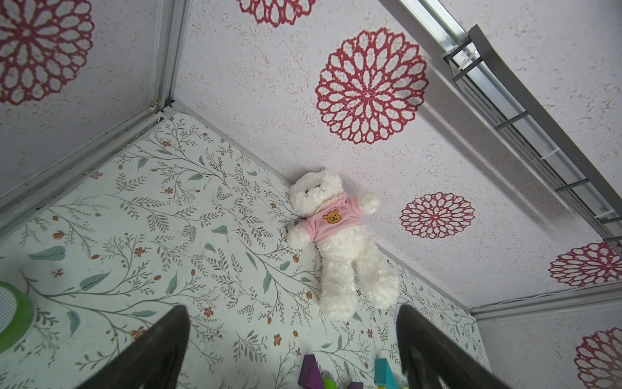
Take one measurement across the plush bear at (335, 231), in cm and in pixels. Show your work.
True size ≈ 28.7 cm
Endpoints: (321, 171), (354, 311)
Apparent size = √((354 - 321)² + (311 - 171)²) = 144 px
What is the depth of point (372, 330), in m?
0.481
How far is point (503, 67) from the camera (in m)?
0.248
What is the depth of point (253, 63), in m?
0.448
